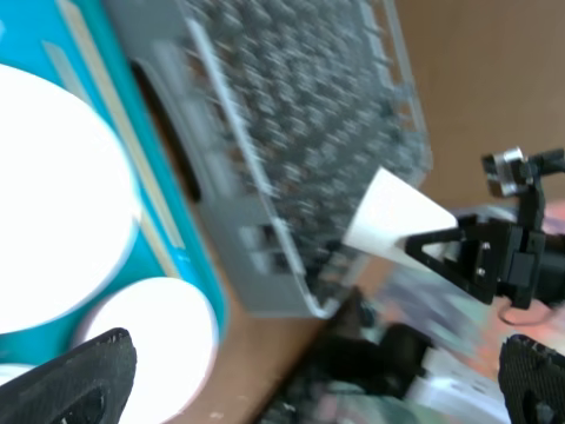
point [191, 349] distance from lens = 38.1 cm
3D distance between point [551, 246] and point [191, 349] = 33.8 cm
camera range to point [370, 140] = 70.0 cm
